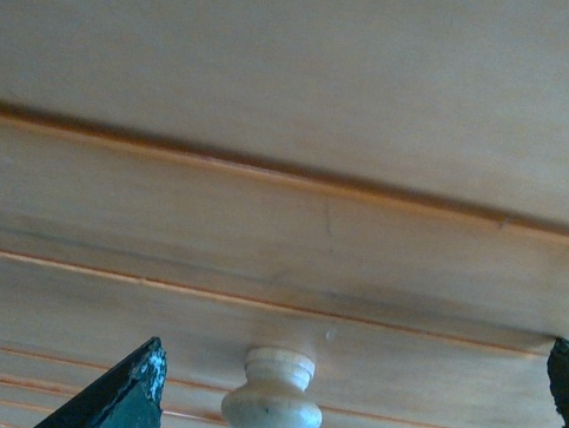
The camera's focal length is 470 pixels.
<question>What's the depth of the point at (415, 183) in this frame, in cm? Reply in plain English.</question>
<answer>It's 6.0 centimetres away.</answer>
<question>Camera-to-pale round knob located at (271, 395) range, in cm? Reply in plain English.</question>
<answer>About 10.4 centimetres from the camera.</answer>
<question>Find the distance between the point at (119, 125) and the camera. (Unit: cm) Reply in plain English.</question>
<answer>Looks like 6.4 centimetres.</answer>
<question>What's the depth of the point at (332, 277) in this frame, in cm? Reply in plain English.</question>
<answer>Roughly 8.0 centimetres.</answer>
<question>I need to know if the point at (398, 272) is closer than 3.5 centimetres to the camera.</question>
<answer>No</answer>
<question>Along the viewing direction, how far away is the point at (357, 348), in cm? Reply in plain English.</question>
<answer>That's 10.6 centimetres.</answer>
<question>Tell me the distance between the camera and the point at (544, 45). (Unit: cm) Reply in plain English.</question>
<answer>The depth is 4.8 centimetres.</answer>
